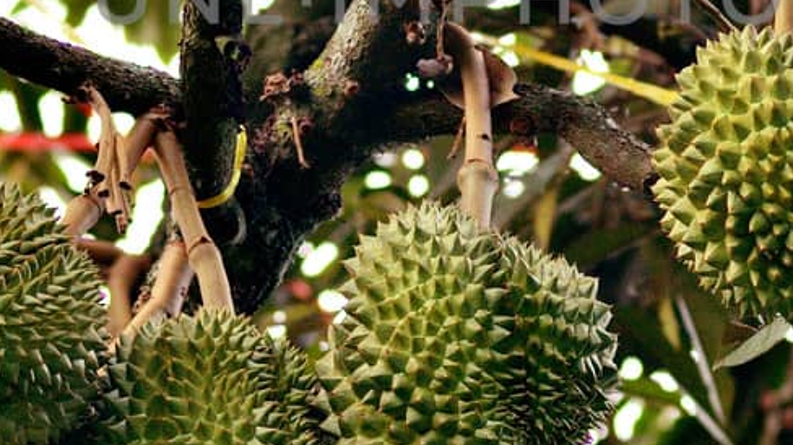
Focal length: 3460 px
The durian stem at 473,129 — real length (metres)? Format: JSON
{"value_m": 0.14}
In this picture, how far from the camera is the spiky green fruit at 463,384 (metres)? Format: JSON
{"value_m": 2.09}
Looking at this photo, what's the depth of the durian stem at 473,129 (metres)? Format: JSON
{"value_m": 2.29}
